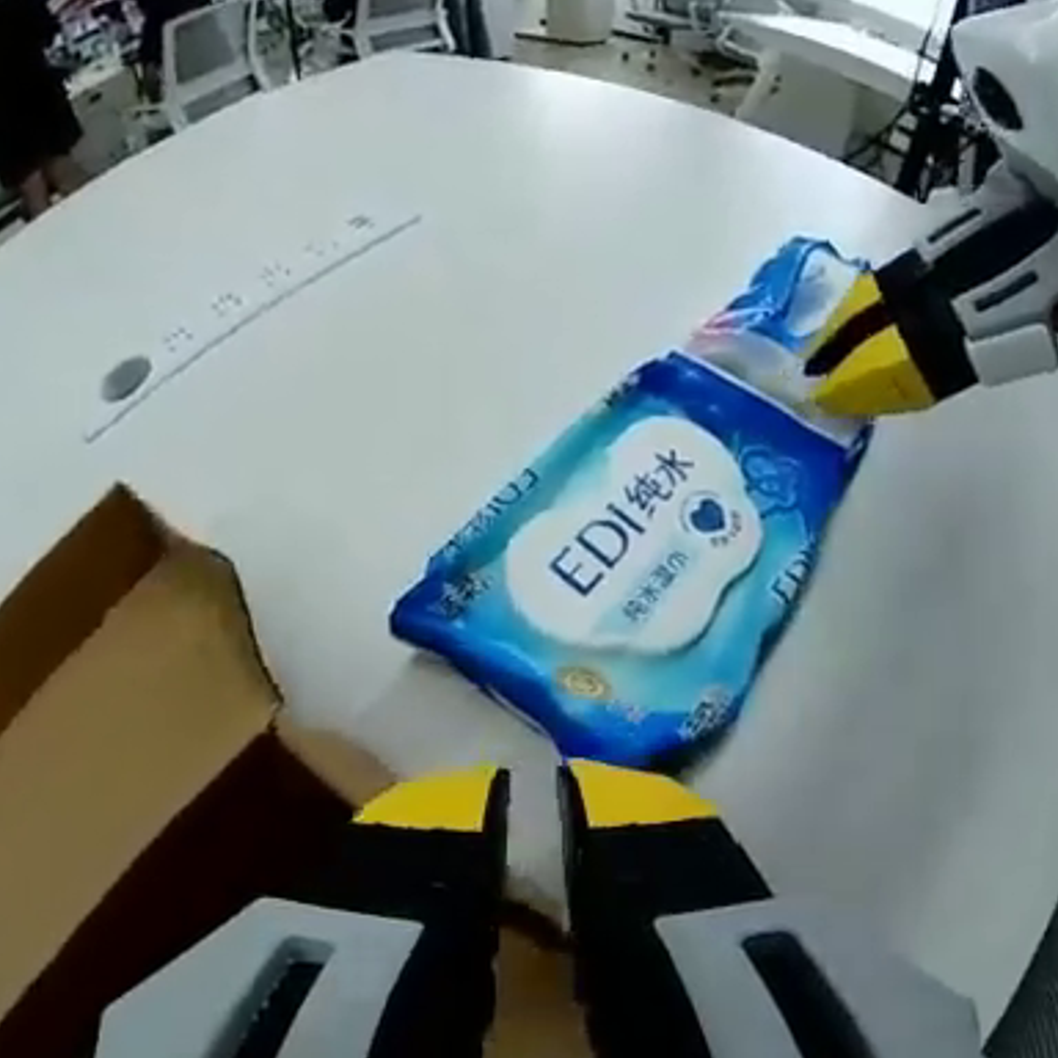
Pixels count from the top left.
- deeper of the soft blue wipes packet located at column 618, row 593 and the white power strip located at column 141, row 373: white power strip
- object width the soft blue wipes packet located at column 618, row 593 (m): 0.110
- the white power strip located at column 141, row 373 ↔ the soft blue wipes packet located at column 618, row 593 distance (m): 0.332
